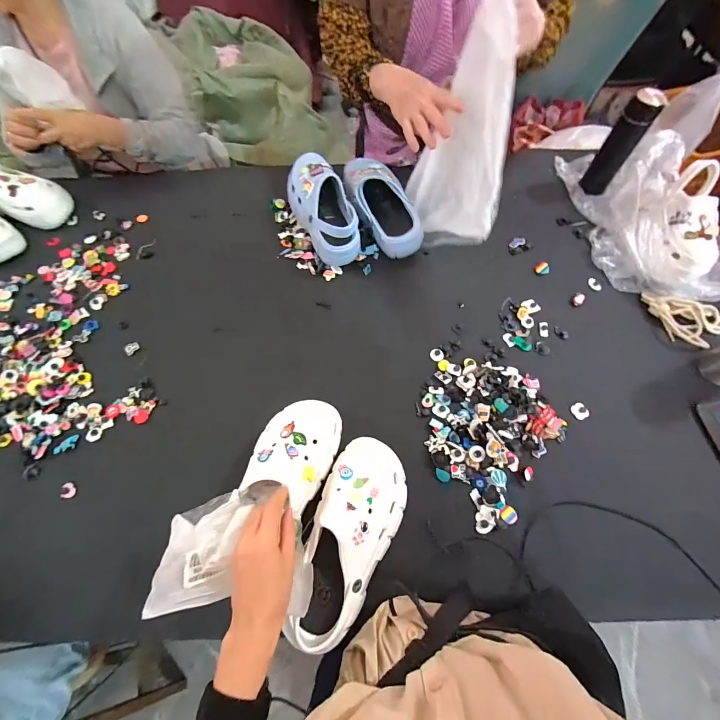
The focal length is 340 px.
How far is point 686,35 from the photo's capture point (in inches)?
64.46

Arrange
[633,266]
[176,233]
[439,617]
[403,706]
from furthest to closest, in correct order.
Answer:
[176,233] → [633,266] → [439,617] → [403,706]

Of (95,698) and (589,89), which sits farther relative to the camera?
(589,89)

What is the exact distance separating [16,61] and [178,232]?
389 mm

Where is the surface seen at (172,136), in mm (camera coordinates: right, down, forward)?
(-470, -559, 843)

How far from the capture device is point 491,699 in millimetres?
264

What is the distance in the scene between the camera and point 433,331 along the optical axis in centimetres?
67.0

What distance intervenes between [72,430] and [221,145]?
993 mm

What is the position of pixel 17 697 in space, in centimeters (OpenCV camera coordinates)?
(-56.7, 56.0, 55.8)

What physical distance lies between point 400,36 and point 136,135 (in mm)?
616

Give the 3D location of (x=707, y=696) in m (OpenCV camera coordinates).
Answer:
(1.096, 1.062, 1.063)

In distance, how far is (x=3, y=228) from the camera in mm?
719

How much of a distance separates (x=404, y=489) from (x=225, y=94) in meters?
1.53

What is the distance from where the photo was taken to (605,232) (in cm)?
72.4

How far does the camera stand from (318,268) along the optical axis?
72.5 centimetres

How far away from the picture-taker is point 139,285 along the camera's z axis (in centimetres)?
72.5

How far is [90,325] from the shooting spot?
2.223 ft

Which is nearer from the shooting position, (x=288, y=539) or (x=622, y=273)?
(x=288, y=539)

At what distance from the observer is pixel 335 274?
72.2 cm

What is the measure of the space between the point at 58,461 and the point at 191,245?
49.6cm

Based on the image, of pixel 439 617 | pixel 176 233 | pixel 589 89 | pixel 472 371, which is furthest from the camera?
pixel 589 89

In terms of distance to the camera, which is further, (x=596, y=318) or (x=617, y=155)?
(x=617, y=155)

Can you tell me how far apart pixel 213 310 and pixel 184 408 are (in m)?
0.22
